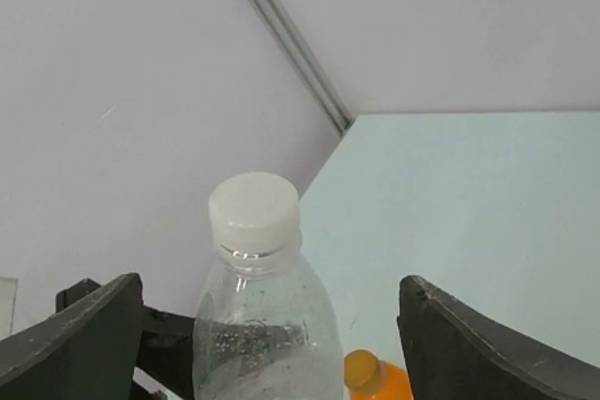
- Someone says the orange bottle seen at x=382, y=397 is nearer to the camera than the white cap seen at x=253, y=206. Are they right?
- no
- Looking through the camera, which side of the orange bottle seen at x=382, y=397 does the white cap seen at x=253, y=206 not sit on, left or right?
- right
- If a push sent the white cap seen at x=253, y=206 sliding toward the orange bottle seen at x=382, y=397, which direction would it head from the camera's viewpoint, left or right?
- right
